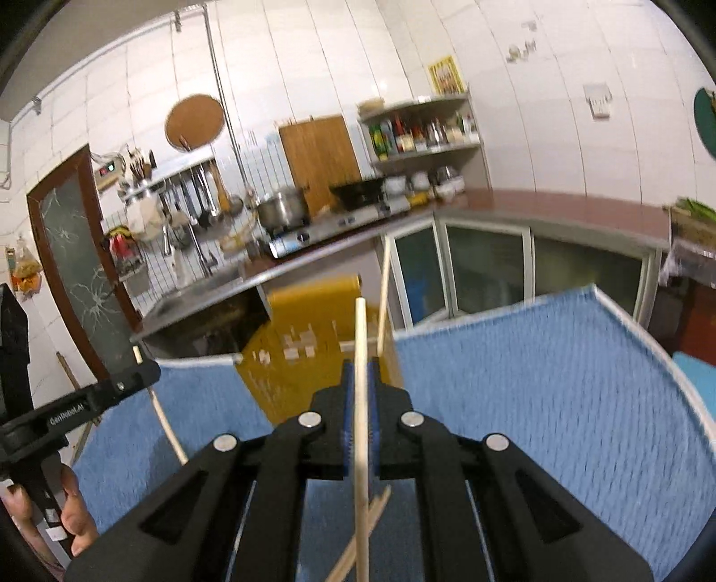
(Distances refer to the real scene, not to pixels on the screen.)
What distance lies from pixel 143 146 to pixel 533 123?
2177mm

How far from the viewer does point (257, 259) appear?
4.382ft

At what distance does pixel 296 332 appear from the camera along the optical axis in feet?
1.014

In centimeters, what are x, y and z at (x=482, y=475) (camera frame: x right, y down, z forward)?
(3.4, 5.0, 5.9)

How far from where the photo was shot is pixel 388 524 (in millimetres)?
182

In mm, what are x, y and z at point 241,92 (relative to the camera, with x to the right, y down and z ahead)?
(-702, -1210, 1213)

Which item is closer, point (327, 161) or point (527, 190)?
point (527, 190)

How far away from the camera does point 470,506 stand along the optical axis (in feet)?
0.145

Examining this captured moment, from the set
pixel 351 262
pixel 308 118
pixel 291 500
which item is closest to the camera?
pixel 291 500

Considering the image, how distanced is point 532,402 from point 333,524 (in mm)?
249

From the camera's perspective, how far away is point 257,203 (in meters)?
1.182

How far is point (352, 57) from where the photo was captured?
1.412 metres

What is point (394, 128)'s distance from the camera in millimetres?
1498

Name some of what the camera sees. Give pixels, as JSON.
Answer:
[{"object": "holder", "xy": [304, 358]}, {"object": "standing chopstick", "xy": [383, 305]}]

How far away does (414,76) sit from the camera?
154.7 centimetres

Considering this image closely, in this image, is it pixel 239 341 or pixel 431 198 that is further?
pixel 431 198

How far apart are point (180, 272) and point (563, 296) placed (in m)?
1.647

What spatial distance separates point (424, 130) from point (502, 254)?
1.010 m
